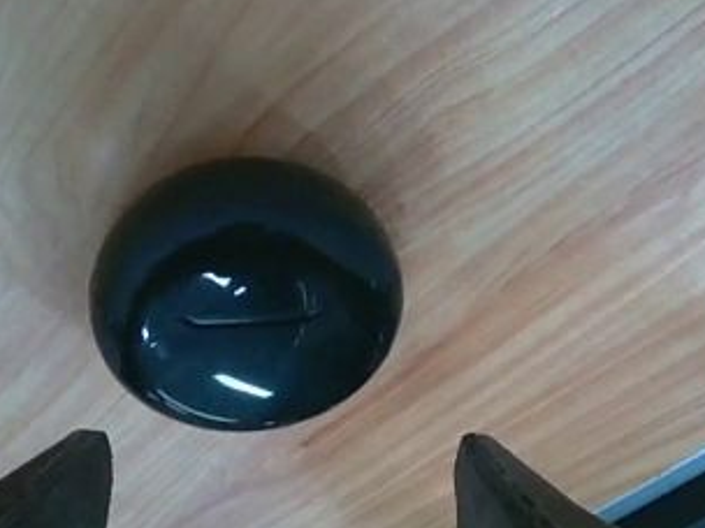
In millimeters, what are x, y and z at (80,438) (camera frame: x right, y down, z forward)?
(-44, 28, 141)

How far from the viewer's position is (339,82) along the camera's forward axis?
0.137 metres

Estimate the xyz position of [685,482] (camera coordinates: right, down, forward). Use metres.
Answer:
(0.081, 0.054, 0.218)

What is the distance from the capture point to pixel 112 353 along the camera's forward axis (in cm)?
13.8

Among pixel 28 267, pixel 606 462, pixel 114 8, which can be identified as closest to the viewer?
pixel 114 8

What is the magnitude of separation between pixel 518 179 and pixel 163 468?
0.301ft

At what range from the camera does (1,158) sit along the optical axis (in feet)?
0.442

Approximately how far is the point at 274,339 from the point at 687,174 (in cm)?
7.8

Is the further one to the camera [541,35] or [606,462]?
[606,462]

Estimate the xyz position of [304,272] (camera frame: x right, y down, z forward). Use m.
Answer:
(-0.007, 0.001, 0.131)

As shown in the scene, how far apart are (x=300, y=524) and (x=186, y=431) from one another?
4.1 cm

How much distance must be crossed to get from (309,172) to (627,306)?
7.5 centimetres

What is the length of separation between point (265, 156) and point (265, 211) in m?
0.016

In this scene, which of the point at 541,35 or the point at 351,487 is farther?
the point at 351,487

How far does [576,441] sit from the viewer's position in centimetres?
19.8

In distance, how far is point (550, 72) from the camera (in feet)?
0.467

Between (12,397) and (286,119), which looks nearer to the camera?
(286,119)

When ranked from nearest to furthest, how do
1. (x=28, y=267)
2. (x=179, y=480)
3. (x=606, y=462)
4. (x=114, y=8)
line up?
(x=114, y=8) < (x=28, y=267) < (x=179, y=480) < (x=606, y=462)

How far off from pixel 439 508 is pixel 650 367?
0.188ft

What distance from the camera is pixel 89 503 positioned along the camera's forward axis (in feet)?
0.437

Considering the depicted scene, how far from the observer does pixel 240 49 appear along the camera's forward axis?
13.1 centimetres

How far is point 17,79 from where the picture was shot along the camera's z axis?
0.420ft

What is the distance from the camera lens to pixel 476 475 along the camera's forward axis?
13.0cm
